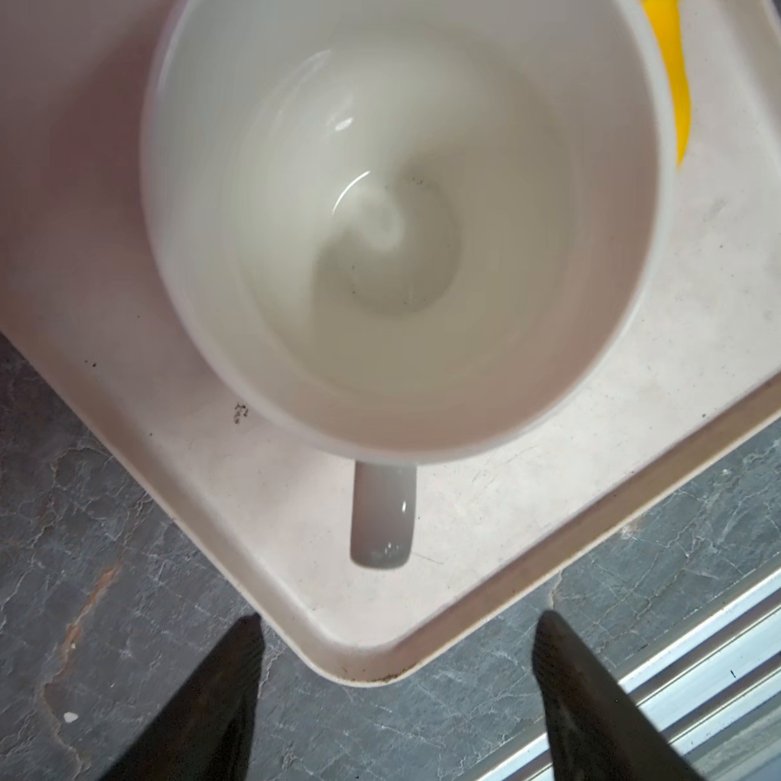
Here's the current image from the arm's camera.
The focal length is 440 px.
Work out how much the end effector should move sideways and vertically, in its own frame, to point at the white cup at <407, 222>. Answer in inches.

right: 0.2 / up: 2.6

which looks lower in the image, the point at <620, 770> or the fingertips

the point at <620, 770>

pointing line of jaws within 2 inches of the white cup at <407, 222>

no

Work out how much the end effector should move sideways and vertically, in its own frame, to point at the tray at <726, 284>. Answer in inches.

right: 5.2 / up: 1.7

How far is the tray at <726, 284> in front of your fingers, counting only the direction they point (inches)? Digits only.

4.3

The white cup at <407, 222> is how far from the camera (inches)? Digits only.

6.3

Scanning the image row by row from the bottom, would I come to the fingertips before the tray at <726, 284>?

yes

